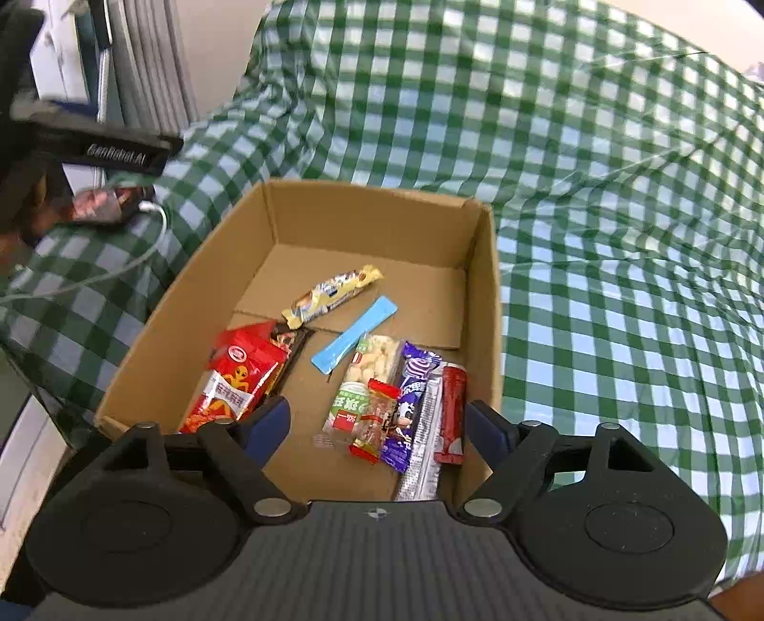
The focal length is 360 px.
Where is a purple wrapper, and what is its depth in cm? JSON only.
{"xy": [411, 397], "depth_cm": 30.1}
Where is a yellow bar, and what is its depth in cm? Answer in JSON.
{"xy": [332, 296], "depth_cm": 38.9}
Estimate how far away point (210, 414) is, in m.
0.29
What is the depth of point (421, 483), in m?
0.27
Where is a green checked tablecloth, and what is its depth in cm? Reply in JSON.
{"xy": [597, 201], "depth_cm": 52.8}
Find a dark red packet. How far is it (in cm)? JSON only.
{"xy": [453, 414], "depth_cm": 30.1}
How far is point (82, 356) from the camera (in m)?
0.27
